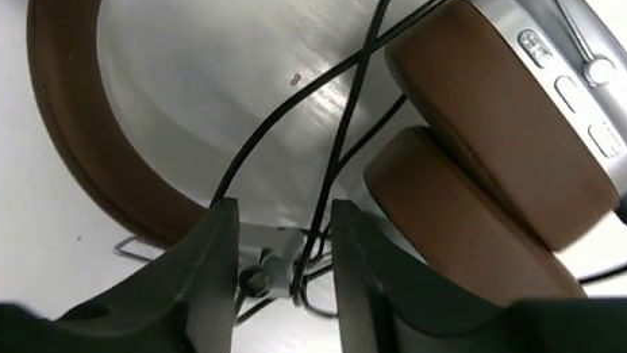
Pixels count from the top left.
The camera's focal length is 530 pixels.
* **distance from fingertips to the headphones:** 70 mm
